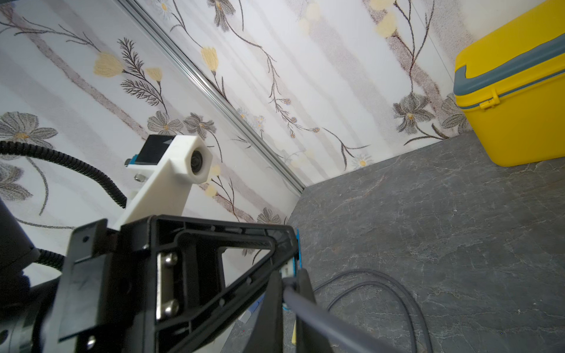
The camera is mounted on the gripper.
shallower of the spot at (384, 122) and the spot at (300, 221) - the spot at (384, 122)
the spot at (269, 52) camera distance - 0.579 meters
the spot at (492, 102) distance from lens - 0.273 meters
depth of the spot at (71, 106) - 0.526 meters
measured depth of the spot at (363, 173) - 0.596 meters
